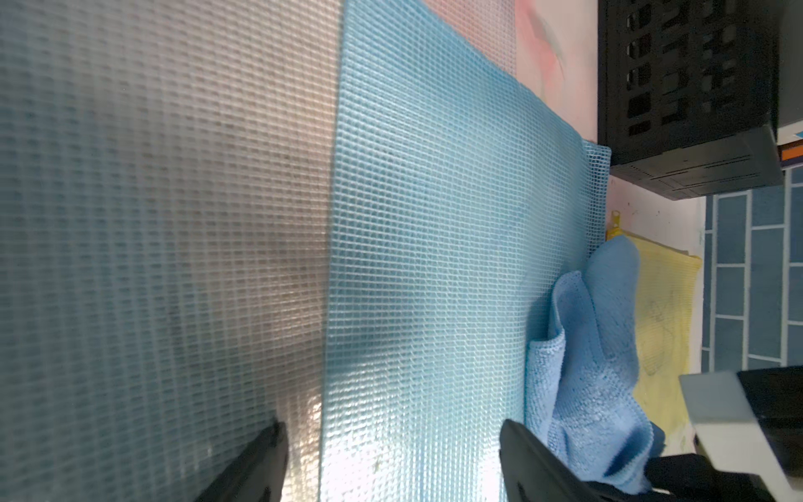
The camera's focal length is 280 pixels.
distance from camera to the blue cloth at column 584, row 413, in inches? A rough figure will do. Looks like 7 in.
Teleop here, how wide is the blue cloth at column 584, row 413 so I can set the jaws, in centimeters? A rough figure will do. Close to 7 cm.
